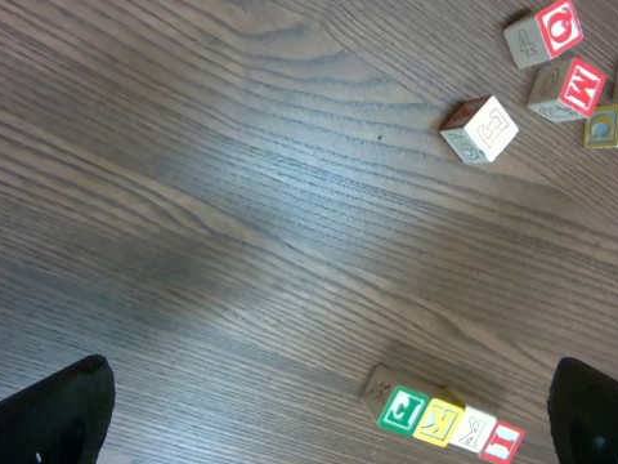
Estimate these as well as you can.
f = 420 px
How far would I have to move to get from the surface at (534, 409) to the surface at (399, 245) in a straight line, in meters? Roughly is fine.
0.19 m
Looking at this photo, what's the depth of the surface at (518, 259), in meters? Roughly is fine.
0.31 m
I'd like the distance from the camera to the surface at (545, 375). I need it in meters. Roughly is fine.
0.33 m
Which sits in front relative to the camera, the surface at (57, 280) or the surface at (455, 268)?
the surface at (57, 280)
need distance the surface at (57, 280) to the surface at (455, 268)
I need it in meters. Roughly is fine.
0.25 m
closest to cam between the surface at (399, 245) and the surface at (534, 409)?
the surface at (399, 245)
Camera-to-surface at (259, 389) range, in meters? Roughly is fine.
0.27 m
